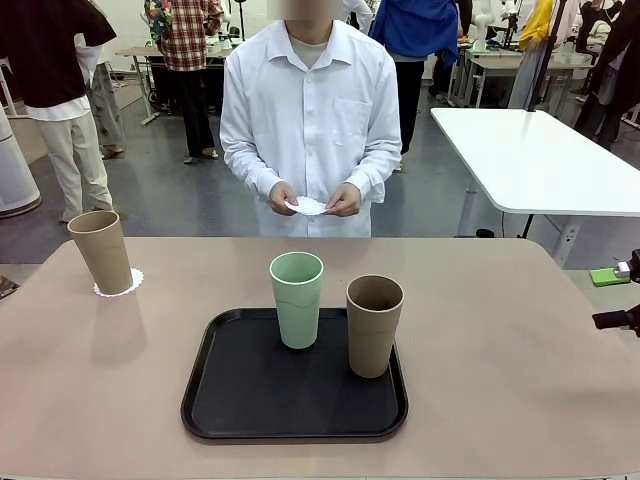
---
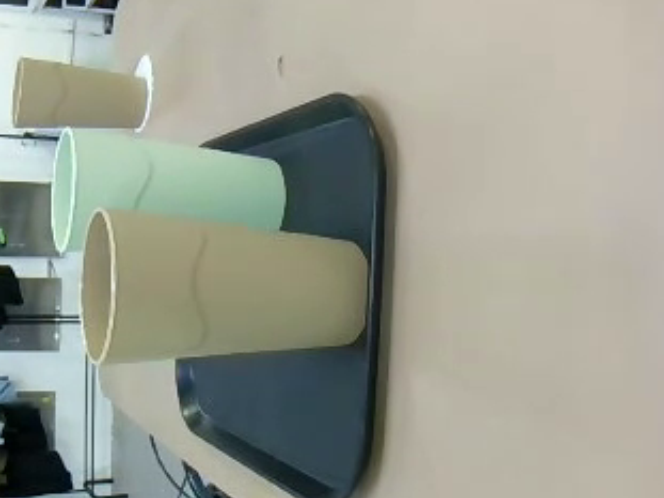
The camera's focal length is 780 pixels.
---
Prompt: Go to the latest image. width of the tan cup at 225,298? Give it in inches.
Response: Roughly 2.9 inches

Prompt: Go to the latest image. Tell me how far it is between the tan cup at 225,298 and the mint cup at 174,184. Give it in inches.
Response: Roughly 5.5 inches

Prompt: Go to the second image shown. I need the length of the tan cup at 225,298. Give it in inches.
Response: Roughly 6.6 inches

